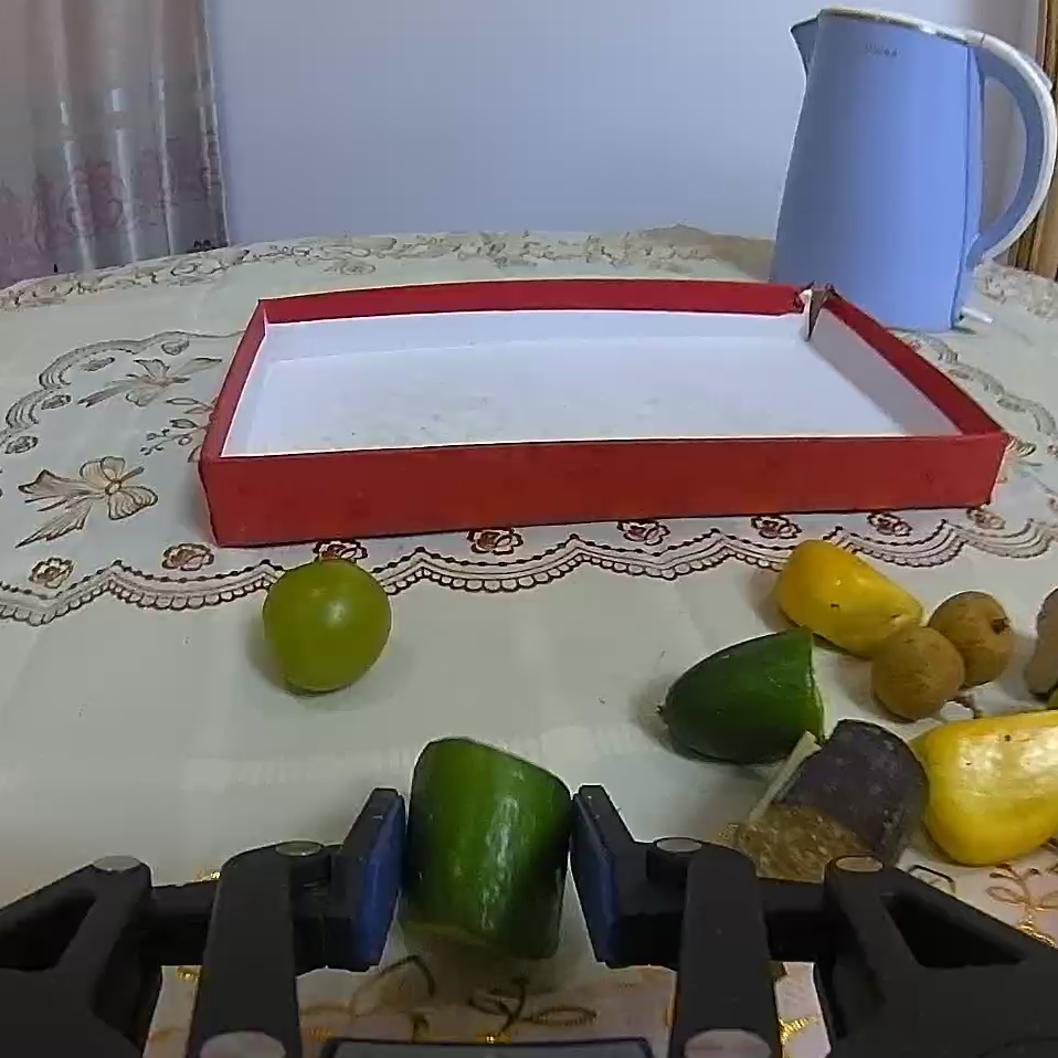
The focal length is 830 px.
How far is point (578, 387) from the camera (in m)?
0.38
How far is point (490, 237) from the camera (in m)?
0.65
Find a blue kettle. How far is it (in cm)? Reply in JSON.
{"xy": [882, 193], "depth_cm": 46.4}
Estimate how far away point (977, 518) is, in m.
0.30
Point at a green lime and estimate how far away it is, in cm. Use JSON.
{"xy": [325, 617], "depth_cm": 20.9}
